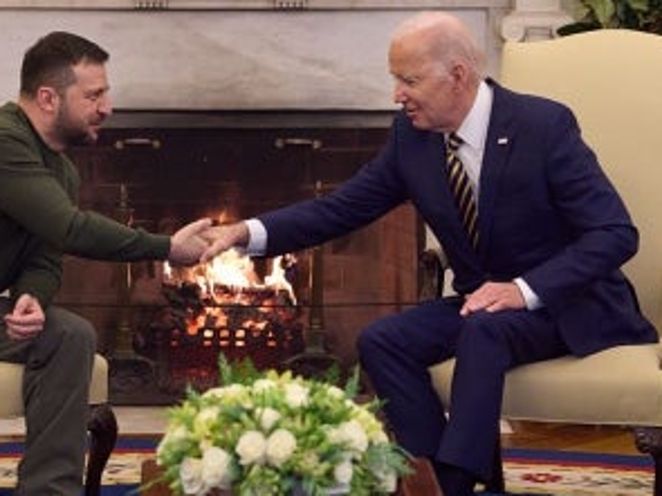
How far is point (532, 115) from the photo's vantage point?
4.59 metres

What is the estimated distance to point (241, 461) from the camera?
3.11 metres

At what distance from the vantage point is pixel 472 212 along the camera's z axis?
461cm

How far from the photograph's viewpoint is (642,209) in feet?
16.0

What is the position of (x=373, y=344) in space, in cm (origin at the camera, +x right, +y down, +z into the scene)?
(9, 21, 452)

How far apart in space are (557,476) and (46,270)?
4.83ft

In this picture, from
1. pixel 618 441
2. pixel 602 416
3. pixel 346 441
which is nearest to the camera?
pixel 346 441

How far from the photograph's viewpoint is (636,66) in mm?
4931

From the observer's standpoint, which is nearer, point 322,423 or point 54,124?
point 322,423

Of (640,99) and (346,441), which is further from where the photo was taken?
(640,99)

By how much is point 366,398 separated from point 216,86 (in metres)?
1.63

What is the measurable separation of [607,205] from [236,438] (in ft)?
5.31

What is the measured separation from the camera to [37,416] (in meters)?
4.40

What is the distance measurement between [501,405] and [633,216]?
0.71 metres

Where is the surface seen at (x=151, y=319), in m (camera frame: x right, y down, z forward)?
(-0.54, 0.22, 6.19)

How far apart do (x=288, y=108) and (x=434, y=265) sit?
1.52 meters

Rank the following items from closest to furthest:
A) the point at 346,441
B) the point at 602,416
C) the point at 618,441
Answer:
the point at 346,441 < the point at 602,416 < the point at 618,441

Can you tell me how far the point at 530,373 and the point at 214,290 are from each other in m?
1.87

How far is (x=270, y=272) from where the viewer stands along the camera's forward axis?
618cm

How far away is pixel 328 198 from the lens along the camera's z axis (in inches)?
192

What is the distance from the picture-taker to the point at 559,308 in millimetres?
4462

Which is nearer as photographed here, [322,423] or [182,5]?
[322,423]

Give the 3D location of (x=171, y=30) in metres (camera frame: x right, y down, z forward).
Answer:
(-0.48, -0.66, 6.21)
